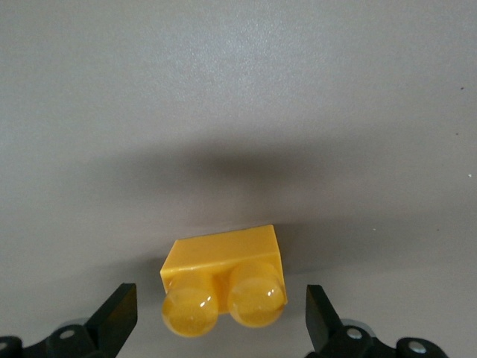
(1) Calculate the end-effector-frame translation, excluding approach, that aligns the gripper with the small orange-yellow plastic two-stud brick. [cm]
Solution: 0.3 cm right / 1.7 cm up
